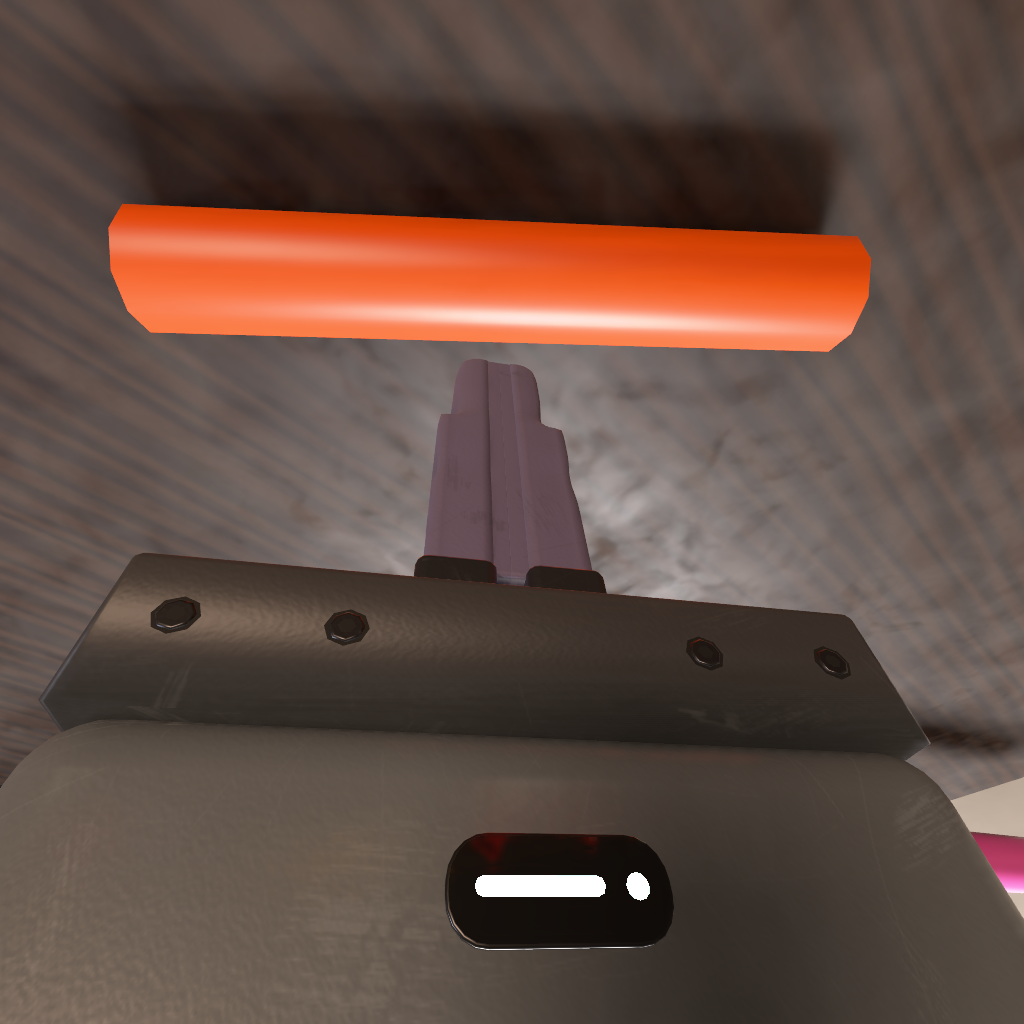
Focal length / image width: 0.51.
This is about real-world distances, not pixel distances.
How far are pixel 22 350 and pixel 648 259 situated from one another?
0.245 metres

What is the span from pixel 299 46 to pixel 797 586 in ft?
1.159

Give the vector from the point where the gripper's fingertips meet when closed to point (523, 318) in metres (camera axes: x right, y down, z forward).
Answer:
(0.010, -0.035, 0.029)

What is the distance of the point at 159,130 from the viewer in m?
0.173

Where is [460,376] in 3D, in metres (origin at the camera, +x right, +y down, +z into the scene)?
(-0.013, -0.033, 0.133)

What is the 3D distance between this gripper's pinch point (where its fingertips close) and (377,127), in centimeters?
10.5

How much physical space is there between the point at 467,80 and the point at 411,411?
12.1cm

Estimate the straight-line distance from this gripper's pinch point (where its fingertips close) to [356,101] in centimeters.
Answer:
11.1

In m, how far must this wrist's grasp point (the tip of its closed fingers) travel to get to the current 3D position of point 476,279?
0.049

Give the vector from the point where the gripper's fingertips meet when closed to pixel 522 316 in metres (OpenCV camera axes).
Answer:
(0.010, -0.036, 0.028)

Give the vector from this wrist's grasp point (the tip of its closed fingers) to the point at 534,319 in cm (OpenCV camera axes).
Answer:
(1.4, -3.5, 2.9)

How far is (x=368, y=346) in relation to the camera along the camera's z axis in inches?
8.81

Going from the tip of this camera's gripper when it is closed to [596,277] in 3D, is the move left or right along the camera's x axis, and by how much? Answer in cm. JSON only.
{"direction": "right", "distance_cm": 3.3}

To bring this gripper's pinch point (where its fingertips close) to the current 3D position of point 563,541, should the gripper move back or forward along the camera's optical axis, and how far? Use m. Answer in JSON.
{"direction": "back", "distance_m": 0.058}

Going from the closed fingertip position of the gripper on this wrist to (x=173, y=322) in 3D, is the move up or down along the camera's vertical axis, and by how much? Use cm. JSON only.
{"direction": "up", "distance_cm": 3.3}

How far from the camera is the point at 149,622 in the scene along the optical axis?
0.057 m

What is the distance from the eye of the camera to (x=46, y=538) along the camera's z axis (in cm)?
28.4

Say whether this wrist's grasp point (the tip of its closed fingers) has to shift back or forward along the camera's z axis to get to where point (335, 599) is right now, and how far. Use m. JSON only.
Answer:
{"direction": "back", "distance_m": 0.087}

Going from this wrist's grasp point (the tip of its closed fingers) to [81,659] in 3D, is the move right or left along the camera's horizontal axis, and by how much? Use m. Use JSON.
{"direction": "left", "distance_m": 0.036}

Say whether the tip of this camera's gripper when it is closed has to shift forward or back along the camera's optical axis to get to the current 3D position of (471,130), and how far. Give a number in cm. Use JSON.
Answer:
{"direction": "forward", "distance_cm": 2.6}
